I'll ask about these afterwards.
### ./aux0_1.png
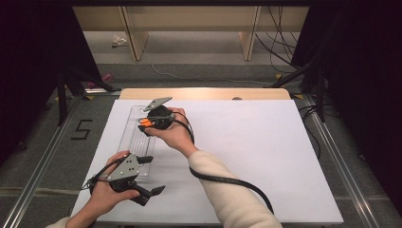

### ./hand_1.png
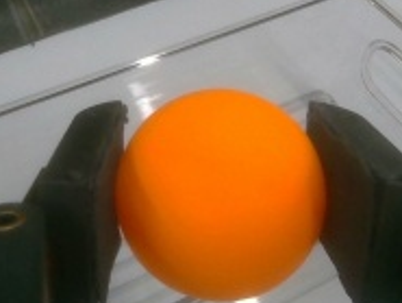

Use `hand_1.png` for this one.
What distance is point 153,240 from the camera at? 0.081 metres
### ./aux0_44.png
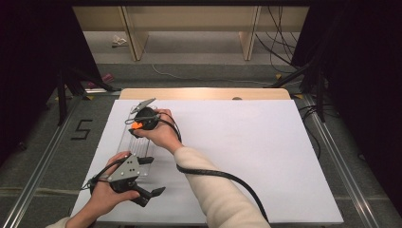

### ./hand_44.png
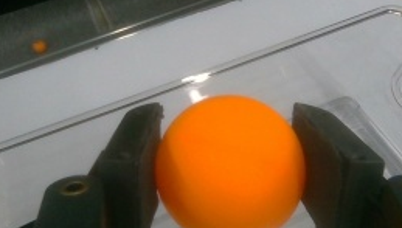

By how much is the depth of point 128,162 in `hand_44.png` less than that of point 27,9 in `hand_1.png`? 1.179 metres
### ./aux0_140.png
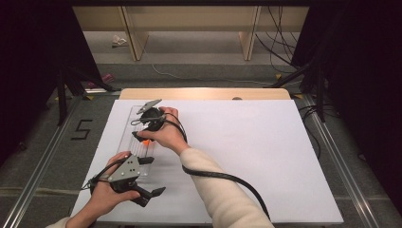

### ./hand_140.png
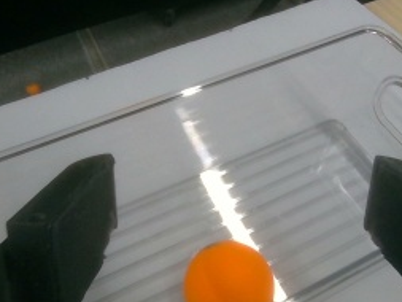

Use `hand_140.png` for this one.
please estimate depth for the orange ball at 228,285 0.142 metres
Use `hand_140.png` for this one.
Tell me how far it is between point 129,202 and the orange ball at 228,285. 0.085 metres
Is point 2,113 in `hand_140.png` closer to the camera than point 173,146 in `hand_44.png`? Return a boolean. false
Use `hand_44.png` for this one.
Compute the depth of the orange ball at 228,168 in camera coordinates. 0.079 metres
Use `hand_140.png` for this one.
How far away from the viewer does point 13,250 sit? 0.064 metres
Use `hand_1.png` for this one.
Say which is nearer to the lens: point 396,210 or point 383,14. point 396,210
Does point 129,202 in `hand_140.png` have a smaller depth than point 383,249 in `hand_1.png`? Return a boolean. false
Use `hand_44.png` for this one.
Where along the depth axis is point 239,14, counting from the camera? 0.275 metres
